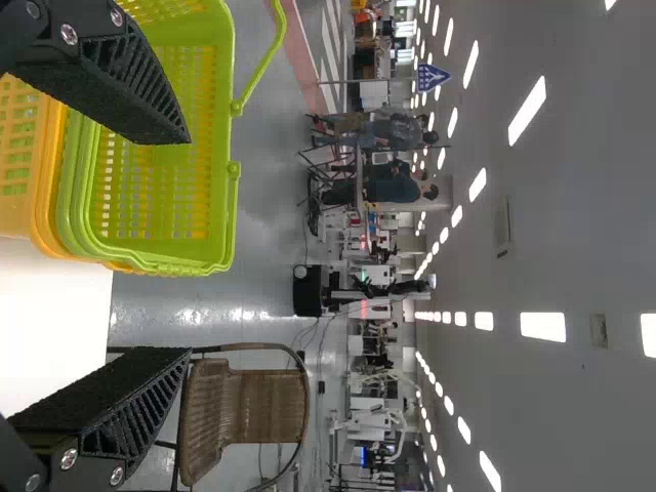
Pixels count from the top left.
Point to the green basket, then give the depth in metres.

220,205, 0.51 m

